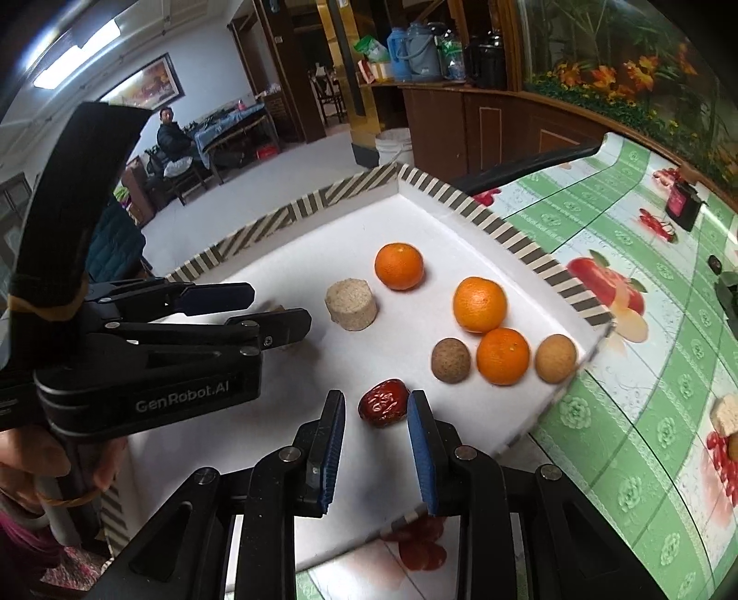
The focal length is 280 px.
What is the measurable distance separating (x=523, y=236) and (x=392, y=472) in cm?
16.3

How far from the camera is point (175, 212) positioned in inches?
108.16

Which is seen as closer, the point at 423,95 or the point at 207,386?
the point at 207,386

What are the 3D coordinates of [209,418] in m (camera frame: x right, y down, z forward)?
(-0.107, 0.059, 0.159)

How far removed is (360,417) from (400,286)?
0.086 m

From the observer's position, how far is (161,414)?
0.067 metres

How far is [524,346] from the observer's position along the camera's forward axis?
133mm

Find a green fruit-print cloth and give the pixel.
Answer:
(646, 369)

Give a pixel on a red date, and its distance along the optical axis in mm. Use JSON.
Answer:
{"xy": [384, 409], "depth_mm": 134}

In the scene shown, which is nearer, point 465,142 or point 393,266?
point 393,266

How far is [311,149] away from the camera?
2.773 meters

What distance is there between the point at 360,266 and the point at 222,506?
0.182m

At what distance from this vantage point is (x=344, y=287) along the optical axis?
0.580 feet

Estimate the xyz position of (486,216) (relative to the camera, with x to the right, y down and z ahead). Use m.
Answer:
(0.083, -0.081, 0.182)

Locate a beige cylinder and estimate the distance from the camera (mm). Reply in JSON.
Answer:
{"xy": [352, 305], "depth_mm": 169}

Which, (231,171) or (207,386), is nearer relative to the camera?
(207,386)

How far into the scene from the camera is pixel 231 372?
0.086 m

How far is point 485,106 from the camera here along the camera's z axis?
0.926m

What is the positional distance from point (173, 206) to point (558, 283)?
431.8 centimetres

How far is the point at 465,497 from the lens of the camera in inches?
2.56
